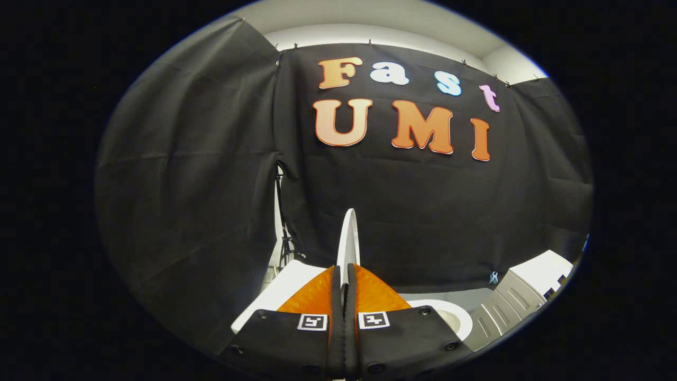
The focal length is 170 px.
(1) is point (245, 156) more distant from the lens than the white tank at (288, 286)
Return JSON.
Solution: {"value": true}
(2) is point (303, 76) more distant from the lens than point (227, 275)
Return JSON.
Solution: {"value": true}
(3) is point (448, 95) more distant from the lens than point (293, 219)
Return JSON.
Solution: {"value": false}
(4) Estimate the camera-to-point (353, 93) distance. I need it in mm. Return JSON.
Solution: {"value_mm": 898}
